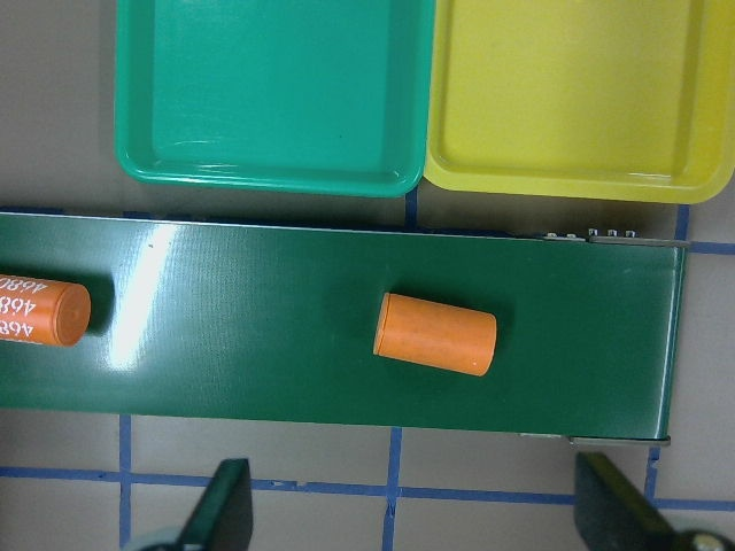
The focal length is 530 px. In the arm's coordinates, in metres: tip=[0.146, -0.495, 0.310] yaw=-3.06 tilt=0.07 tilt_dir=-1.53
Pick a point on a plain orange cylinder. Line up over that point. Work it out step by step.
Plain orange cylinder: at (419, 332)
Going straight down, the gripper lands at: (387, 344)
Offset right in the picture: about 0.024 m
Offset up in the picture: about 0.007 m
Picture right, in the arm's axes = (cos(yaw), sin(yaw)) = (cos(-3.06), sin(-3.06)) = (-0.997, -0.082)
Picture up, in the arm's axes = (-sin(yaw), cos(yaw)) = (0.082, -0.997)
Move = offset right * picture right + offset up * picture up = 0.024 * (-0.997, -0.082) + 0.007 * (0.082, -0.997) = (-0.023, -0.009) m
Target = tip + move = (0.146, -0.495) + (-0.023, -0.009) = (0.123, -0.504) m
Length of the move = sqrt((-0.023)^2 + (-0.009)^2) = 0.025 m
Lined up before the move (within 0.02 m)? 0.025 >= 0.02, so no
